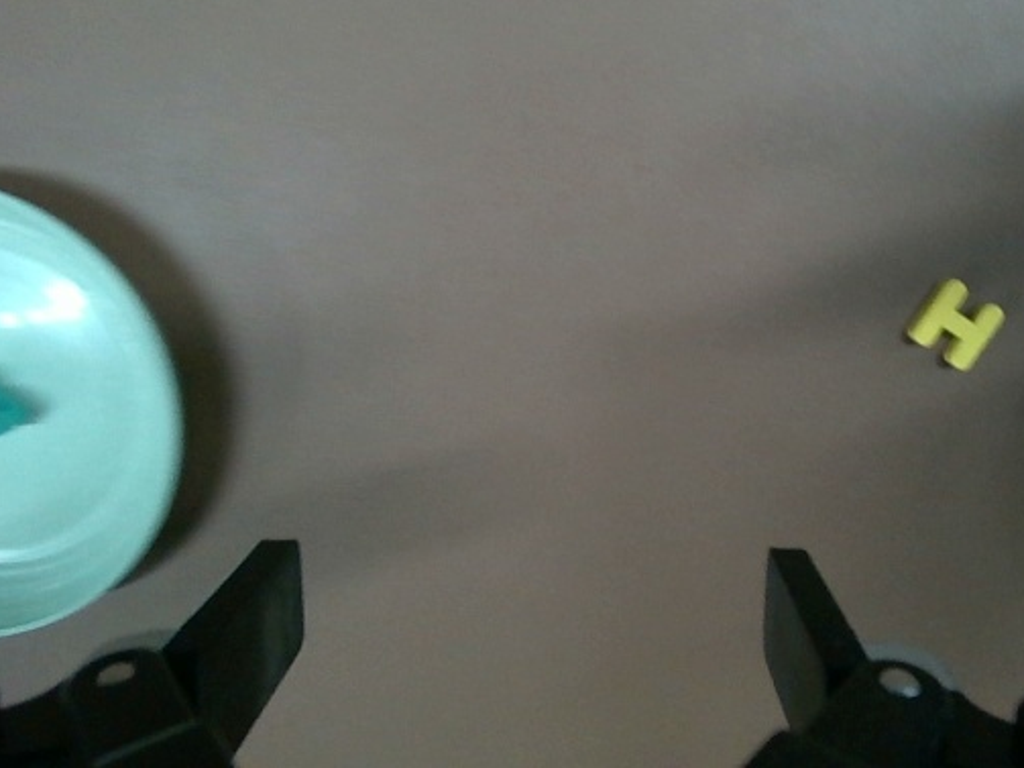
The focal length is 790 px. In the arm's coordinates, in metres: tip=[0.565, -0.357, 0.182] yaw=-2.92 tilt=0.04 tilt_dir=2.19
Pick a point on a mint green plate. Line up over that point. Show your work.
Mint green plate: pixel (45, 498)
Spot straight below the gripper: (555, 375)
Error right in the image ≈ -0.227 m
Error up in the image ≈ -0.048 m
Image right, in the arm's axes = (cos(yaw), sin(yaw)) = (cos(-2.92), sin(-2.92)) = (-0.976, -0.220)
Image up, in the arm's axes = (-sin(yaw), cos(yaw)) = (0.220, -0.976)
Move = error right × image right + error up × image up = -0.227 × (-0.976, -0.220) + (-0.048) × (0.220, -0.976) = (0.211, 0.097) m
Target = tip + move = (0.565, -0.357) + (0.211, 0.097) = (0.776, -0.260) m
Distance to move = √(0.211² + 0.097²) = 0.232 m
Already lined up (within 0.02 m)? 0.232 ≥ 0.02, so no
